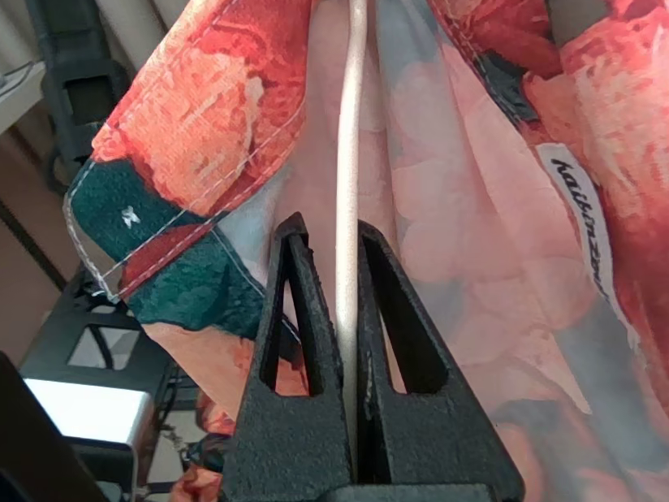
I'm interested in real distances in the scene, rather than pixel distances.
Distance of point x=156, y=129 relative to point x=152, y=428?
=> 16.6 inches
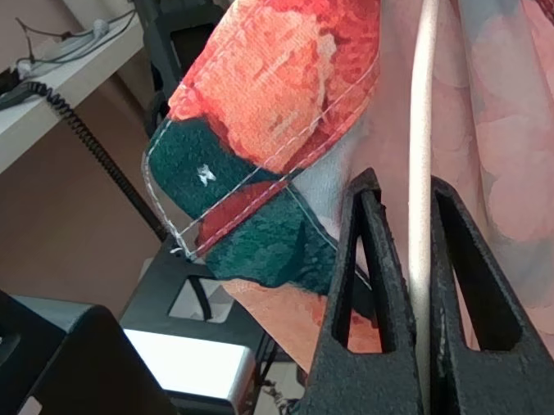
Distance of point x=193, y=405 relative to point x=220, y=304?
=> 4.4 inches
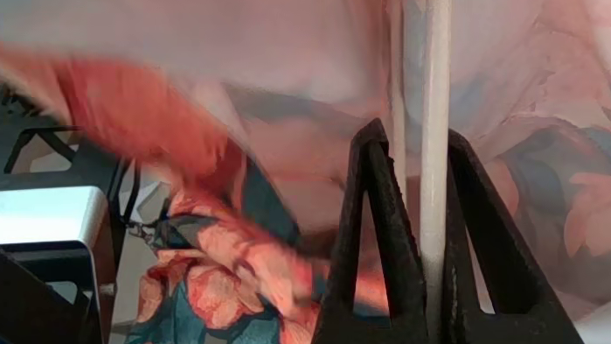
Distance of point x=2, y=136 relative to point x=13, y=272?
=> 9.3 inches
